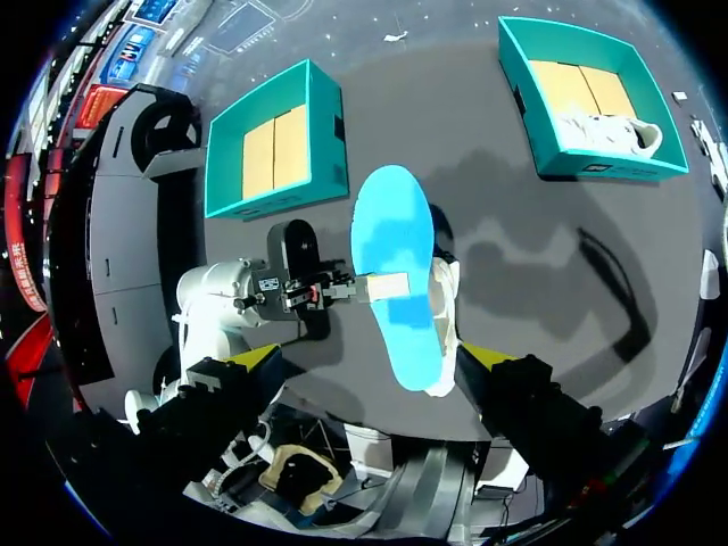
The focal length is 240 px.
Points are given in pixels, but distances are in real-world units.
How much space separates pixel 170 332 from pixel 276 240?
2.53 meters

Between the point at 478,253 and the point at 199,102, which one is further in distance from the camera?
the point at 199,102

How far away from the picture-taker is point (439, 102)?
16.18 inches

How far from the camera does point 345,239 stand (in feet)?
1.73

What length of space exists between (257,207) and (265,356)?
20.32 inches

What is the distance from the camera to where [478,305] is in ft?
1.40

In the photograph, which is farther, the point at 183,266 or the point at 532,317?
the point at 183,266

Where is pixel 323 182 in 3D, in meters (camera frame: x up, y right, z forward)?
(0.146, -0.084, 0.421)

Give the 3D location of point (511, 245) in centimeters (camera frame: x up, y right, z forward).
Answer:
(3.2, 26.2, 39.2)

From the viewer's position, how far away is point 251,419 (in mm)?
72

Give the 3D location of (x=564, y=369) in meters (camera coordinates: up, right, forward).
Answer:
(-0.228, 0.417, 0.350)

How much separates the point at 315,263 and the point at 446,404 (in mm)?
442

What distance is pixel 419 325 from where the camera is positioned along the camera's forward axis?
24.3cm

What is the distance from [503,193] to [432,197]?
139 mm

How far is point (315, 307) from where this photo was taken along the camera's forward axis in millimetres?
248

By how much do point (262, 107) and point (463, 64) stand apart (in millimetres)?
518

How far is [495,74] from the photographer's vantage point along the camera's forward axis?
0.35 meters

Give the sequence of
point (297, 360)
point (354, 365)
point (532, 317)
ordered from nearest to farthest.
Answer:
point (532, 317) < point (354, 365) < point (297, 360)

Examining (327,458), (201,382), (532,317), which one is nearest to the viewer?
(201,382)

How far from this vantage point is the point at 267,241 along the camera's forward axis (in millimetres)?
252

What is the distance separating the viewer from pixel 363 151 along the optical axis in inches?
19.28

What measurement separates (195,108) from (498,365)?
340.7 centimetres

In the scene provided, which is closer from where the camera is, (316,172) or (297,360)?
(316,172)
